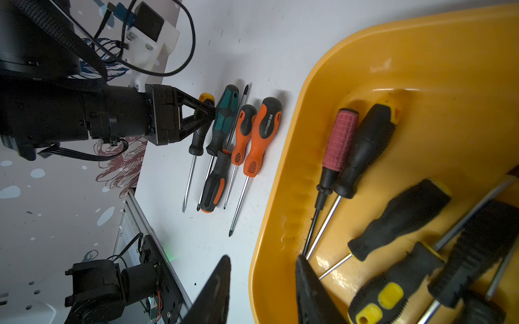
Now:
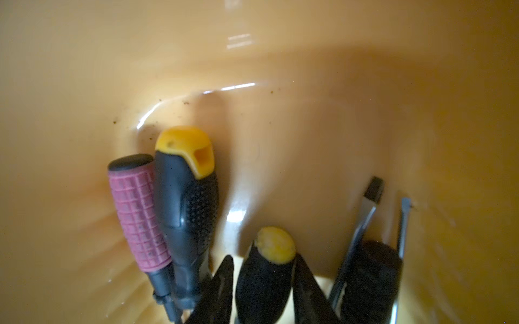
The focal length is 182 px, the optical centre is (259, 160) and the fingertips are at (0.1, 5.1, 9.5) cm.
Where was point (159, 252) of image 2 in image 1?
[340, 160]
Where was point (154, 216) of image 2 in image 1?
[350, 139]
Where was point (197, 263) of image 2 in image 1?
[361, 170]
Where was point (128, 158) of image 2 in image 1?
[350, 109]
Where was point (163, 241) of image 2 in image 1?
[347, 155]
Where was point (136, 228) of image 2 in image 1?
[340, 141]
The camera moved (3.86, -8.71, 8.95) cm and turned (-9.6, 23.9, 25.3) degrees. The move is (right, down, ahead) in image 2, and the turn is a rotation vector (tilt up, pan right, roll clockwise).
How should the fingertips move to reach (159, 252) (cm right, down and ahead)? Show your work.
Same point in image 1: (340, 160)
Lens distortion: small
With the camera's turn undone = (340, 160) rotated by (9.6, -23.9, -25.3) degrees = (249, 114)
Parallax in y = 114 - 252 = -138 px
Pixels from centre = 114 - 160 = -46 px
Depth = (focal length * move down - pixels from centre * move ahead) / parallax = (182 * (-8.71) - (-46) * 8.95) / (-138) = (-1585.22 - (-411.7)) / (-138) = -1173.52 / (-138) = 8.5 cm
Right of the camera ≈ -4.7 cm
Down from the camera ≈ 4.0 cm
From the fingertips = (right, down, depth) - fingertips = (-4.7, 4.0, 8.5) - (0.1, 5.1, 9.5) = (-4.8, -1.1, -1.0) cm
Between the fingers? maybe
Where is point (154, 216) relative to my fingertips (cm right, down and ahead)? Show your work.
Same point in image 1: (350, 139)
Lens distortion: small
With the camera's turn undone = (350, 139) rotated by (9.6, -23.9, -25.3) degrees = (249, 92)
Parallax in y = 92 - 216 = -124 px
Pixels from centre = 92 - 160 = -68 px
Depth = (focal length * move down - pixels from centre * move ahead) / parallax = (182 * (-8.71) - (-68) * 8.95) / (-124) = (-1585.22 - (-608.6)) / (-124) = -976.62 / (-124) = 7.9 cm
Right of the camera = (x - centre x) * depth / focal length = (154 - 259) * 7.9 / 182 = -4.6 cm
Down from the camera = (y - centre y) * depth / focal length = (216 - 160) * 7.9 / 182 = 2.4 cm
From the fingertips = (right, down, depth) - fingertips = (-4.6, 2.4, 7.9) - (0.1, 5.1, 9.5) = (-4.7, -2.7, -1.6) cm
Between the fingers? no
